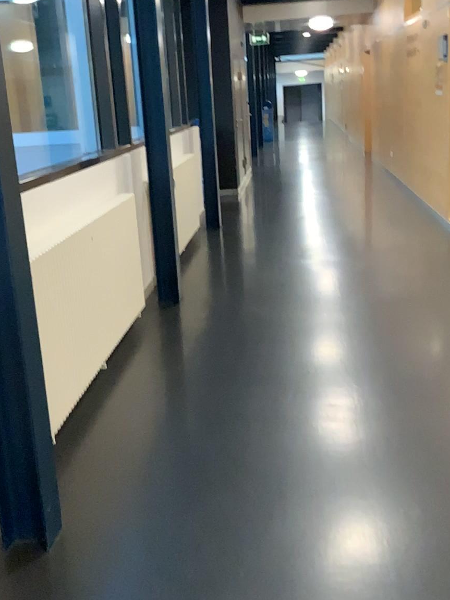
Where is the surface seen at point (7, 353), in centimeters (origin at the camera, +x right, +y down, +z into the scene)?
(-68, 17, 261)

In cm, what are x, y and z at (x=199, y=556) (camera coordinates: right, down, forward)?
(-8, 82, 263)

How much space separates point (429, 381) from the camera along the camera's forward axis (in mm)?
4026

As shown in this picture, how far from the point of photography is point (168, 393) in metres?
4.08

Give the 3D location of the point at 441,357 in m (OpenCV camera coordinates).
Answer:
(1.13, 0.30, 4.35)

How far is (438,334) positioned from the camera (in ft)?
15.5

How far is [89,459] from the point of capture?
3.38 metres

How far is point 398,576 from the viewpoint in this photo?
2460 millimetres

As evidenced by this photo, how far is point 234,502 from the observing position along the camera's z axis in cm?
297

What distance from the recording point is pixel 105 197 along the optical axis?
4.44 m

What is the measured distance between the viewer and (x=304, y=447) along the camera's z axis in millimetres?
3392

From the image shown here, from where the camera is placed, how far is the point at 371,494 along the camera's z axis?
2973 mm
